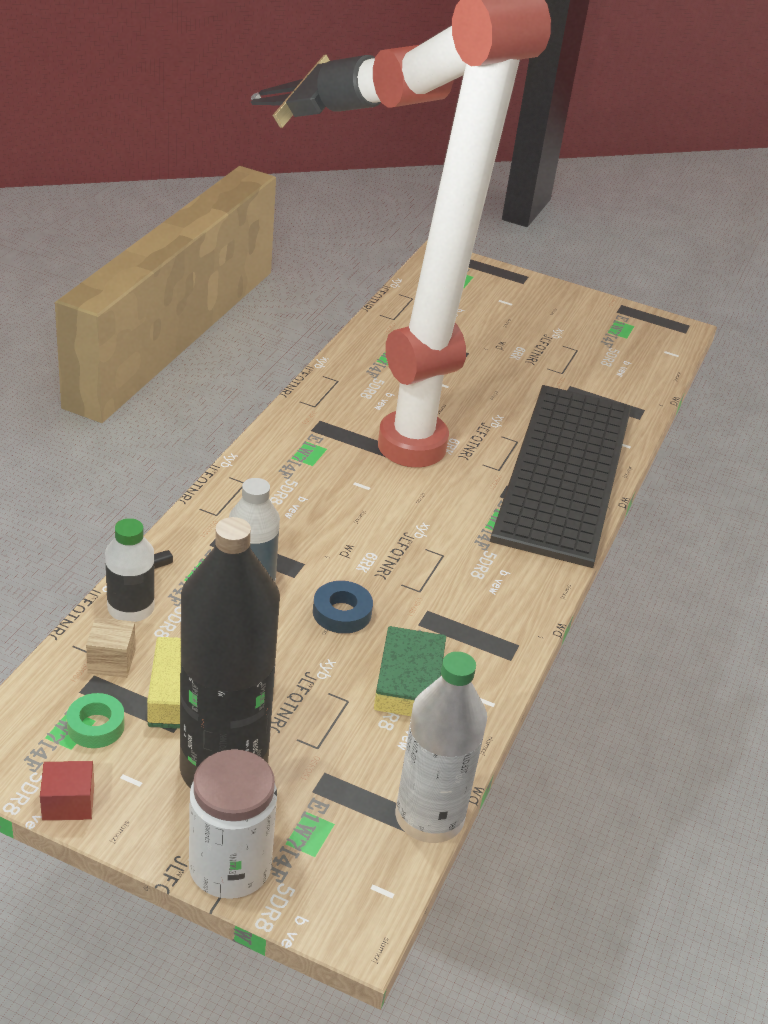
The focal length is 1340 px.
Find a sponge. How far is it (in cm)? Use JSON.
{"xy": [407, 668], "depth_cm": 143.0}
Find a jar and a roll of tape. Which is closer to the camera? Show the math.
Jar: pixel (232, 823), depth: about 115.6 cm
Roll of tape: pixel (100, 732), depth: about 133.6 cm
Compare the depths: 115.6 < 133.6
Answer: jar
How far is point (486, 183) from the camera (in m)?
1.51
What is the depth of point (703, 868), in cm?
208.2
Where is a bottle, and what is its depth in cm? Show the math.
Pixel: (442, 753)
Edges: (407, 739), (479, 754)
Size in the image = sqrt((479 - 407)^2 + (754 - 739)^2) = 74 px
True size: about 6.7 cm
Distance = focal length * true size / size in the image = 1340 * 6.7 / 74 = 121.3 cm
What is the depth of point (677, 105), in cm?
409.5
